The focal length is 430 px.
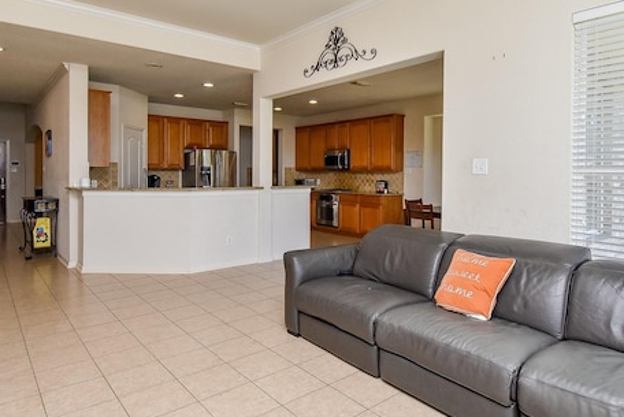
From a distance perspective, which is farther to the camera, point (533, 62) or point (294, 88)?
point (294, 88)

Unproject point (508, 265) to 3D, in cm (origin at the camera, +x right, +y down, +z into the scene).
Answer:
(111, 32, 237)

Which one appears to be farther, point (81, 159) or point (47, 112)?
point (47, 112)

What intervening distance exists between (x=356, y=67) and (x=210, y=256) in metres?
2.89

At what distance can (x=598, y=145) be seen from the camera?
2588mm

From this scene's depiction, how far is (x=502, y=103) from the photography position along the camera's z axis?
299cm

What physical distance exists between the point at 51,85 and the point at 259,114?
3391mm

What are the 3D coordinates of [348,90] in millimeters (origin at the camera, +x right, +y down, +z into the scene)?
(584, -1850, 6727)

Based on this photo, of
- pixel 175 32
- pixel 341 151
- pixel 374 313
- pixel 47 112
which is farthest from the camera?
pixel 341 151

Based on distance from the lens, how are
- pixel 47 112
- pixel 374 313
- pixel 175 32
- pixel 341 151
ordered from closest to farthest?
pixel 374 313 → pixel 175 32 → pixel 47 112 → pixel 341 151

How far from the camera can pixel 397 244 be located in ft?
10.3

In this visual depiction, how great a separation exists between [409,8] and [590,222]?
229 cm

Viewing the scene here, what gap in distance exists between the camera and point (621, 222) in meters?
2.52

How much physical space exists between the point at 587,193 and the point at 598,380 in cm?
144

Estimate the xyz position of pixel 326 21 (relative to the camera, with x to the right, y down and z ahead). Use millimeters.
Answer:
(163, -2001, 4573)

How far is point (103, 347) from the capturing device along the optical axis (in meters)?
3.11

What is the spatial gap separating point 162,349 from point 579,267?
267 centimetres

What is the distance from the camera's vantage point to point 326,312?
2821 millimetres

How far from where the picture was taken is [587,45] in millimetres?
2594

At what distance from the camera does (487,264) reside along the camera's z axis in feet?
8.02

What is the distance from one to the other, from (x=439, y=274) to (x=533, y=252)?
0.59m

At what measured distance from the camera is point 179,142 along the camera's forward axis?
855 centimetres

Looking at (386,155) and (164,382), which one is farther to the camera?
(386,155)
